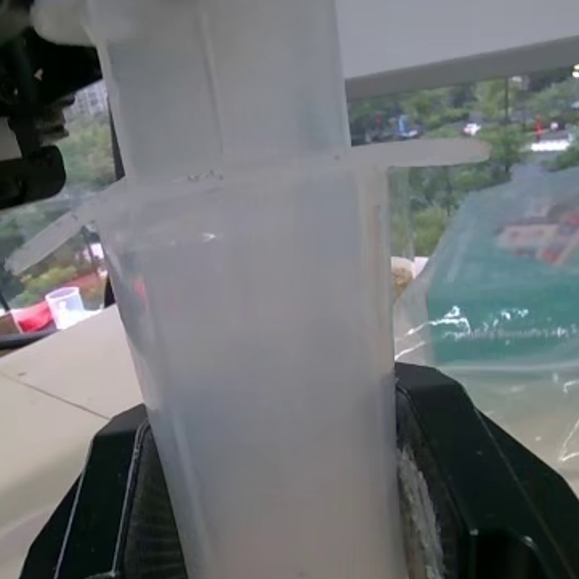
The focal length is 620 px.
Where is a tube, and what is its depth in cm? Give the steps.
Pixel: (262, 433)
Edges: (130, 350), (390, 324)
Size in pixels = sqrt((390 - 130)**2 + (350 - 324)**2) = 261 px
Real size ~ 3.2 cm
Depth = focal length * real size / size in pixels = 620 * 3.2 / 261 = 7.6 cm
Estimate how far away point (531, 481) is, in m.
0.063
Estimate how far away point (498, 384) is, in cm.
33.6
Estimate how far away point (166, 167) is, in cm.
7.4
